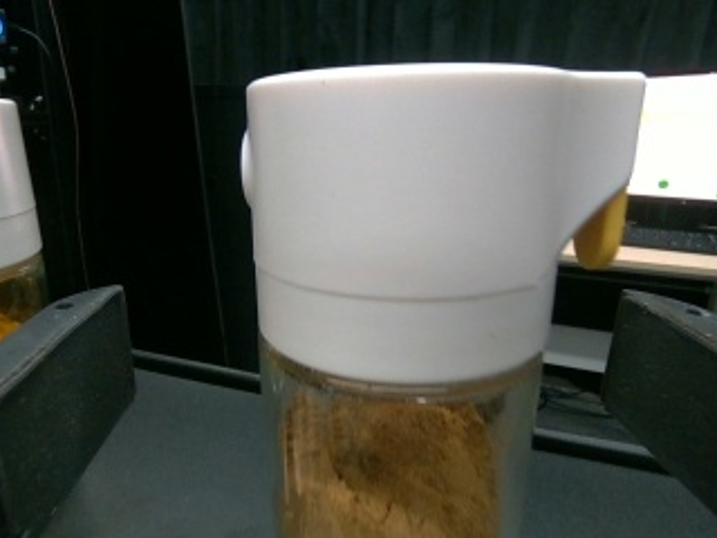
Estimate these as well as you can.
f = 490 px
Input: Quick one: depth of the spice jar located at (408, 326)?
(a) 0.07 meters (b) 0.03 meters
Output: (a)
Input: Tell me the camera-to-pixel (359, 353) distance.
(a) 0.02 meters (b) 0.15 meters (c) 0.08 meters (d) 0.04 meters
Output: (c)
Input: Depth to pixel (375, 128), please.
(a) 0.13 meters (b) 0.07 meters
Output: (b)
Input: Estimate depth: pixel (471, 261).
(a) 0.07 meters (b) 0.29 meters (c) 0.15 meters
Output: (a)
